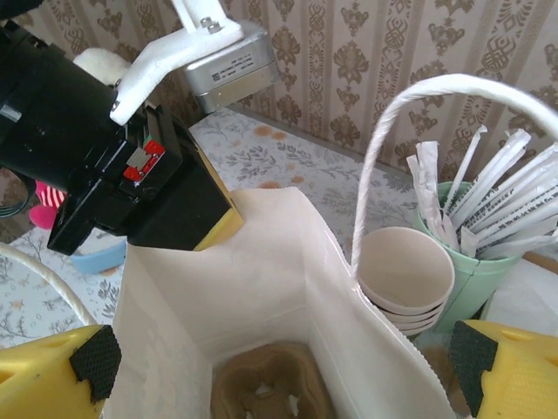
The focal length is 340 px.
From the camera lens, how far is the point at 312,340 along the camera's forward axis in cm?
34.5

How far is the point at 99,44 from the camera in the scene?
606 millimetres

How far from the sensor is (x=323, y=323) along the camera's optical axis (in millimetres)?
289

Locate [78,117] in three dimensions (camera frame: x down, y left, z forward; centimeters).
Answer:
(-3.9, 8.7, 14.3)

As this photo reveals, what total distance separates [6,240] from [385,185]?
0.697 metres

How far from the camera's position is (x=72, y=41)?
22.47 inches

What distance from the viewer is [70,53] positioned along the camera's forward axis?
1.885ft

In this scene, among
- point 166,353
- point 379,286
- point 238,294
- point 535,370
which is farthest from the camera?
point 379,286

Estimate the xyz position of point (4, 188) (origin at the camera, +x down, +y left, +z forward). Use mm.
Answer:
(-37, 480, 583)

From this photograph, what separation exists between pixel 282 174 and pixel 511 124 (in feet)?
1.189

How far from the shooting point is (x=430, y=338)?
41.1 centimetres

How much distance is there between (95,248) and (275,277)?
1.146 feet

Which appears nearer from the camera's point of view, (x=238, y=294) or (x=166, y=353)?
(x=166, y=353)

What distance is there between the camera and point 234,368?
34.8 cm

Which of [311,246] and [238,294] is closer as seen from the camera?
[311,246]

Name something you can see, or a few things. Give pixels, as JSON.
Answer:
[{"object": "bag handle", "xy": [369, 168]}]

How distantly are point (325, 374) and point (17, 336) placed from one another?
16.17 inches

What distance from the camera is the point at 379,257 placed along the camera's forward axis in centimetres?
35.4
